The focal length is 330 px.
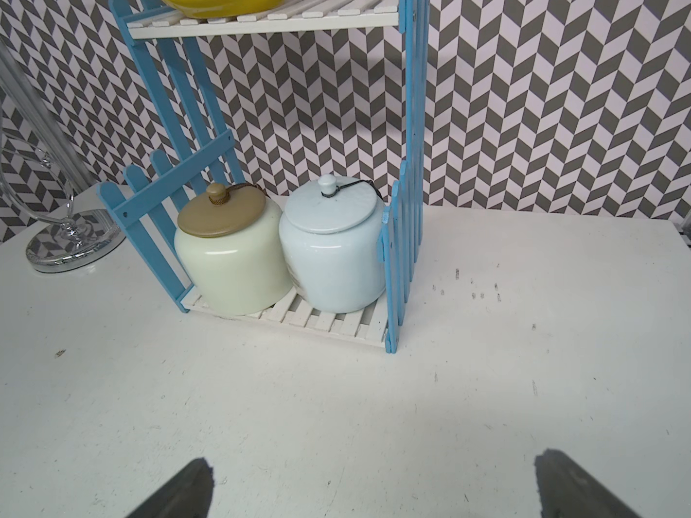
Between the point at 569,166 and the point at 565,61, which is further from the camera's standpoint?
the point at 569,166

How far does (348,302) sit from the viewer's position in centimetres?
37.1

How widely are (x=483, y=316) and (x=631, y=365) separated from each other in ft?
0.503

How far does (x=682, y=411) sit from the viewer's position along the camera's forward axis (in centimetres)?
29.6

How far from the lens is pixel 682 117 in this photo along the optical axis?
41.9 cm

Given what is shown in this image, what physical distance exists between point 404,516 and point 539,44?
20.15 inches

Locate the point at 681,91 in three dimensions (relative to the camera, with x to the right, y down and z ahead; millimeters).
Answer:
(414, -194, 404)

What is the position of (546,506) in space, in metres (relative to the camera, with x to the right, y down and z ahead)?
(0.052, 0.060, 0.080)

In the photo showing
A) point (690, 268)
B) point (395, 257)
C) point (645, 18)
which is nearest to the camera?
point (395, 257)

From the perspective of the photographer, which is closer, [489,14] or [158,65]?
[489,14]

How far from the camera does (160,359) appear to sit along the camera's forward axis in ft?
1.258

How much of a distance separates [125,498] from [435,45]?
0.583m

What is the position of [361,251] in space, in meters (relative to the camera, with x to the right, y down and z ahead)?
(0.018, -0.006, 0.334)

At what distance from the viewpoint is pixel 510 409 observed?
1.018 feet

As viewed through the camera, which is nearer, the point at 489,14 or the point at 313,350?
the point at 313,350

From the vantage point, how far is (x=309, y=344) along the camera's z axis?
0.380 m

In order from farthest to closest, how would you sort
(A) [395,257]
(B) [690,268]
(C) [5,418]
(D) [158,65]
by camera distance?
(D) [158,65] → (B) [690,268] → (C) [5,418] → (A) [395,257]

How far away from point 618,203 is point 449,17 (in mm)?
363

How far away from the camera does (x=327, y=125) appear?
21.16 inches

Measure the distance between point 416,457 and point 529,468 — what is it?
0.097m

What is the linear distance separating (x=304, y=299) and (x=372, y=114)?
0.946ft

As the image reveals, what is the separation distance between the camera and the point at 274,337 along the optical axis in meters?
0.392

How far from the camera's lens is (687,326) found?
1.195 feet
